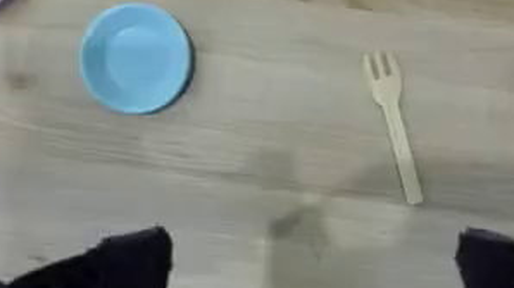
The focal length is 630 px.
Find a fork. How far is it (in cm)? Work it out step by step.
Position in the image: (394, 123)
Opposite edges: (374, 51), (422, 193)
Span in the image = sqrt((422 - 374)**2 + (193 - 51)**2) = 150 px
Actual span ~ 11.0 cm
Distance from the camera = focal length * actual span / span in the image = 630 * 11.0 / 150 = 46.2 cm
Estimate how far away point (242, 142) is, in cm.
46.2
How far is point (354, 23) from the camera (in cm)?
46.1
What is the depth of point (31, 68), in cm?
46.1
